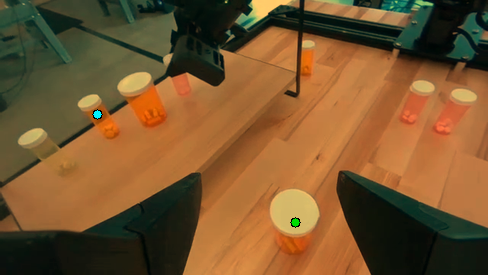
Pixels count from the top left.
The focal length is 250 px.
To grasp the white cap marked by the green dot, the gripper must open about 4 cm.
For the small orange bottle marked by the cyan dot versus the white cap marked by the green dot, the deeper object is the small orange bottle.
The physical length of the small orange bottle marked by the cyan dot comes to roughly 7 cm.
